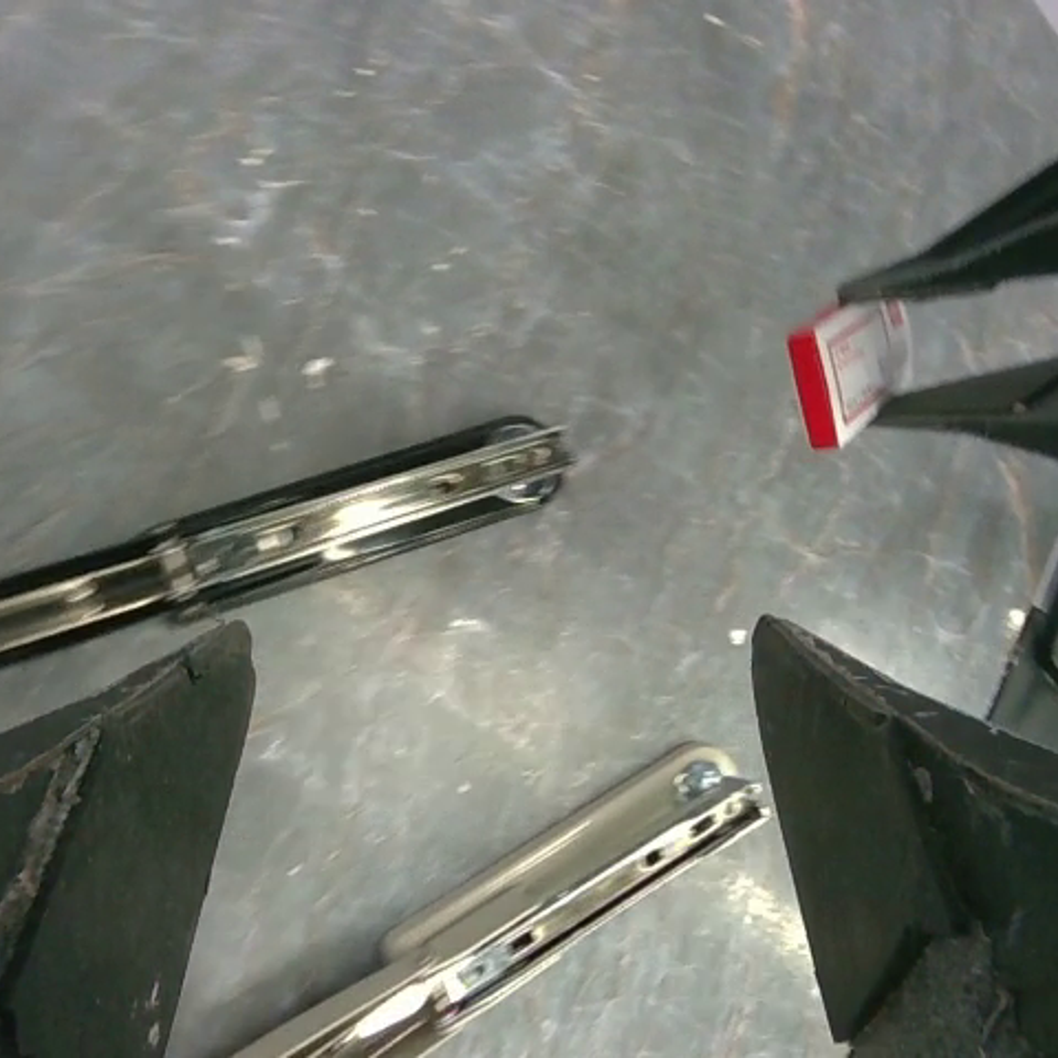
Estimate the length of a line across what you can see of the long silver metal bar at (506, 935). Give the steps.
True size ≈ 3.6 cm
Edges: (469, 882), (533, 975)
Apparent size = √((533 − 469)² + (975 − 882)²) = 113 px
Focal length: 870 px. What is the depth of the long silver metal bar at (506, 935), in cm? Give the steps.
Depth = focal length × true size / apparent size = 870 × 3.6 / 113 = 27.7 cm
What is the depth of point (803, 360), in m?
0.27
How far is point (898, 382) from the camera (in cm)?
29.8
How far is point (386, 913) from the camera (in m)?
0.29
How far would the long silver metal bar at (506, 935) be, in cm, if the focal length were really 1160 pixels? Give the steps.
Depth = focal length × true size / apparent size = 1160 × 3.6 / 113 = 37.0 cm
